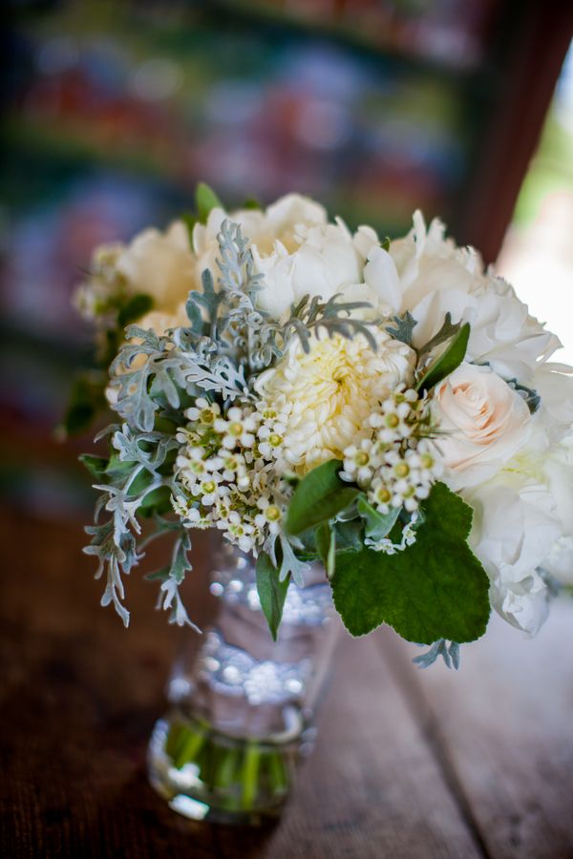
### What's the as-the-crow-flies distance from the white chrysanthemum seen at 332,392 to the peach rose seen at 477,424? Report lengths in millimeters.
74

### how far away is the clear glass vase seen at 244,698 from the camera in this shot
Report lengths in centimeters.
69.7

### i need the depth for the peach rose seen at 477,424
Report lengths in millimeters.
561

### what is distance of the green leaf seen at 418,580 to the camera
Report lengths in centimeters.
57.9

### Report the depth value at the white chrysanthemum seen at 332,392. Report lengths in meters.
0.579

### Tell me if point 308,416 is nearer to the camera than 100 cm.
Yes.

